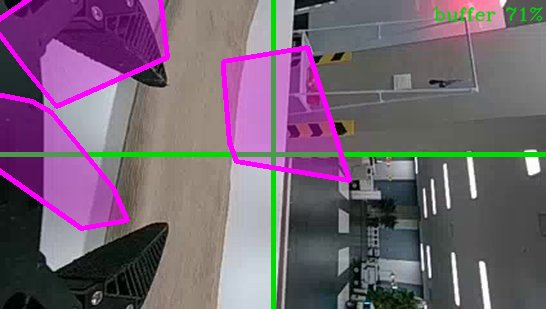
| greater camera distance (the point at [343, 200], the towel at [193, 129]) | the point at [343, 200] |
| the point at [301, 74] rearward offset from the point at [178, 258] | 1.76 m |
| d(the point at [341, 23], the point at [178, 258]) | 2.55 m |
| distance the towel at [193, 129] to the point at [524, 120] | 2.28 m |
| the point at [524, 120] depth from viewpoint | 1.81 m |
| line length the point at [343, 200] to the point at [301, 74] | 5.66 m |
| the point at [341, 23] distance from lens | 2.41 m |
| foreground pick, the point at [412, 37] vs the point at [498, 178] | the point at [412, 37] |
